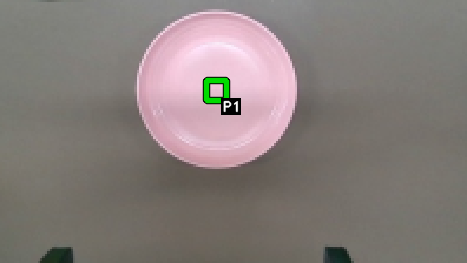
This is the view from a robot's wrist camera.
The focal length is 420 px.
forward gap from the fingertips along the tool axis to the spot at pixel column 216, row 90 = 0.384 meters
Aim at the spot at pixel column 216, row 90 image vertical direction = Up
